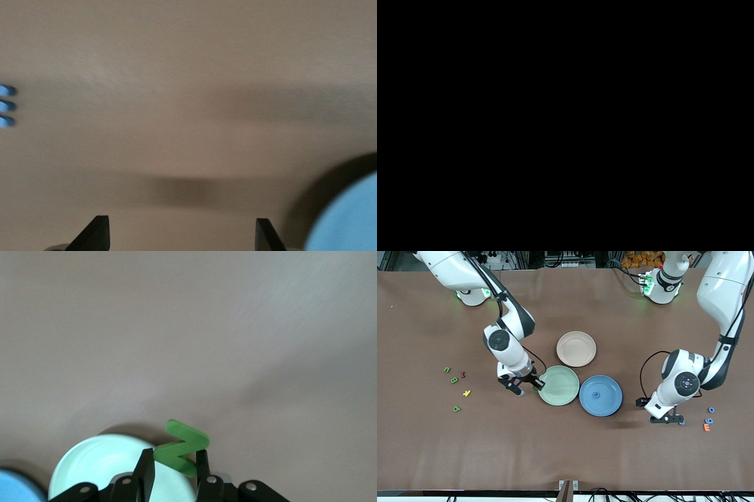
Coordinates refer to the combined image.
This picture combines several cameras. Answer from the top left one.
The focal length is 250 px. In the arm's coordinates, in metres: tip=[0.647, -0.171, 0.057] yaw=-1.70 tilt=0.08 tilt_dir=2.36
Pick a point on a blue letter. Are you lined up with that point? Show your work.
Blue letter: at (0, 105)
Spot straight below the gripper: (190, 194)
Gap right in the picture ≈ -0.160 m
Gap up in the picture ≈ 0.083 m
Picture right, in the arm's axes = (cos(yaw), sin(yaw)) = (cos(-1.70), sin(-1.70)) = (-0.129, -0.992)
Picture up, in the arm's axes = (-sin(yaw), cos(yaw)) = (0.992, -0.129)
Move = gap right * picture right + gap up * picture up = -0.160 * (-0.129, -0.992) + 0.083 * (0.992, -0.129) = (0.103, 0.148) m
Target = tip + move = (0.647, -0.171) + (0.103, 0.148) = (0.750, -0.023) m
Length of the move = sqrt(0.103^2 + 0.148^2) = 0.180 m
Lined up (within 0.02 m)? 0.180 >= 0.02, so no
